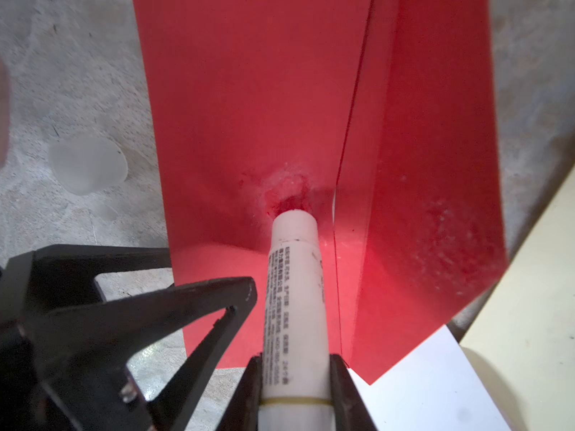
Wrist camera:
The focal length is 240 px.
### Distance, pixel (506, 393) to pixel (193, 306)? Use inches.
7 inches.

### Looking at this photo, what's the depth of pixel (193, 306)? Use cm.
9 centimeters.

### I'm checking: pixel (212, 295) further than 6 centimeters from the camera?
Yes.

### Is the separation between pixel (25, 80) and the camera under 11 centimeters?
No.

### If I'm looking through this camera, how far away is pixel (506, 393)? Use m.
0.14 meters.

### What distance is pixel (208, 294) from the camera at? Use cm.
9 centimeters.

